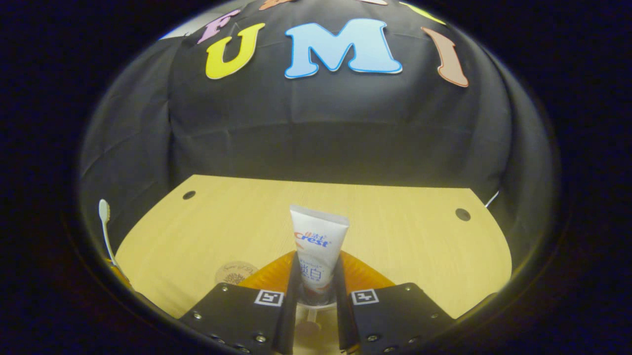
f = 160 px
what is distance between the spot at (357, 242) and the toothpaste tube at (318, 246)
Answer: Approximately 19 cm.
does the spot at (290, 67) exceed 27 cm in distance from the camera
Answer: Yep.
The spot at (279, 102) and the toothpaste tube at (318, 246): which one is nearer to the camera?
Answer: The toothpaste tube at (318, 246) sits closer.
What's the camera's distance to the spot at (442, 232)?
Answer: The camera is 24 cm from the spot at (442, 232).
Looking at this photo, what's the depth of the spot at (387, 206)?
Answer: The spot at (387, 206) sits about 34 cm away.
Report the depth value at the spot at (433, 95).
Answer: The depth is 31 cm.
